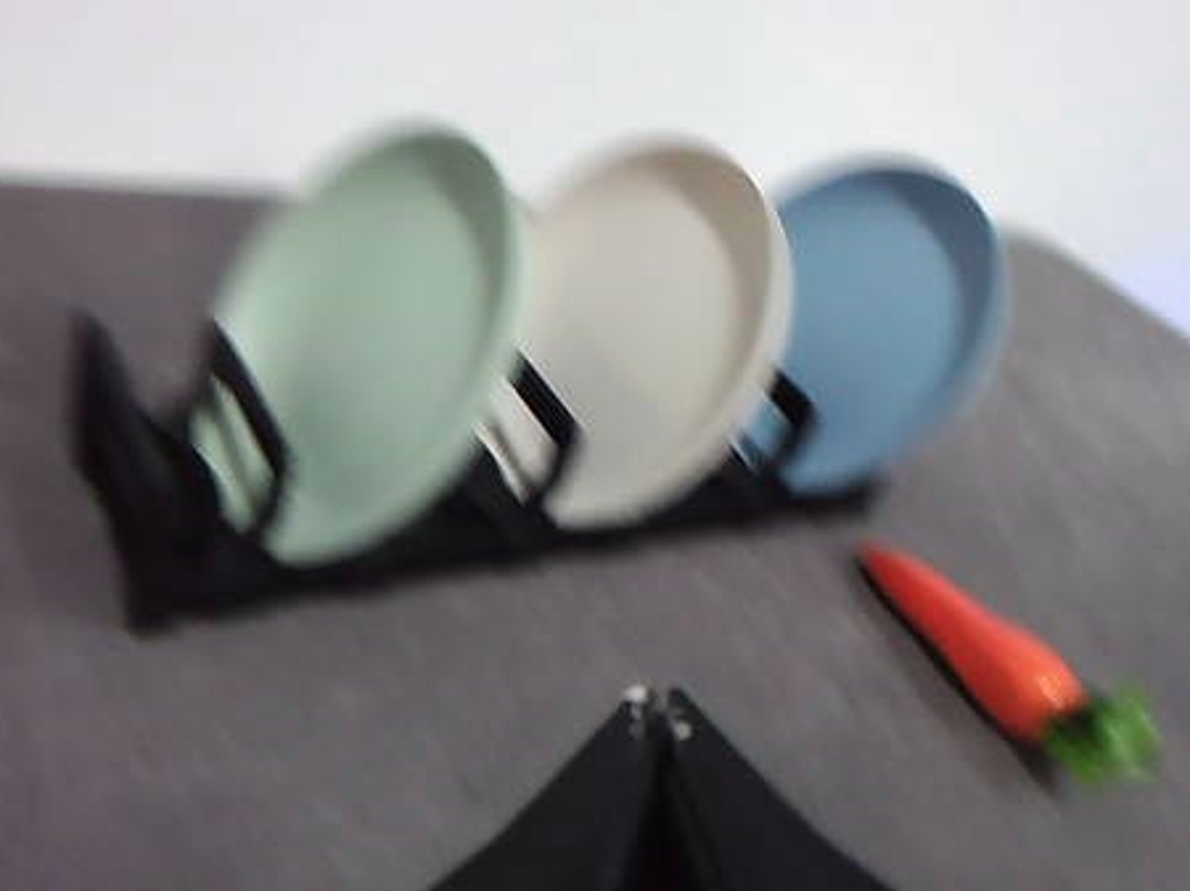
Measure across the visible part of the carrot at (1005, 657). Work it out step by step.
Actual size ≈ 4.1 cm
Opposite edges: (977, 704), (1022, 630)
Size in the image = √((1022 - 977)² + (704 - 630)²) = 87 px
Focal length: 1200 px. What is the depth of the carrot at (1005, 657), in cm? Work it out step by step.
Distance = focal length × actual size / size in the image = 1200 × 4.1 / 87 = 56.6 cm
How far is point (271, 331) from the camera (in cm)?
55.3
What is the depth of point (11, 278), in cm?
62.1
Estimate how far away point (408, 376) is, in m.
0.49
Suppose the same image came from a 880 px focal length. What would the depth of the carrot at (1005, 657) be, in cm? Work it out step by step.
Distance = focal length × actual size / size in the image = 880 × 4.1 / 87 = 41.5 cm
